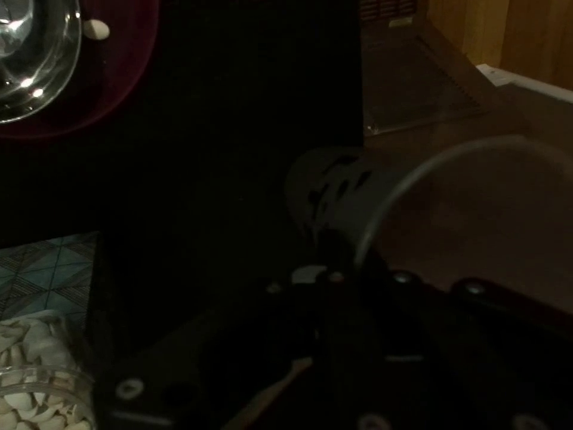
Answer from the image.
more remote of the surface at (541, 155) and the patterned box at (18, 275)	patterned box at (18, 275)
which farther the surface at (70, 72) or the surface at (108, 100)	surface at (108, 100)
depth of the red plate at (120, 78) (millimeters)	299
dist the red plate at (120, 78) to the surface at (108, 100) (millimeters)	17
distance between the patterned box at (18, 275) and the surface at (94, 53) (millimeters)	172
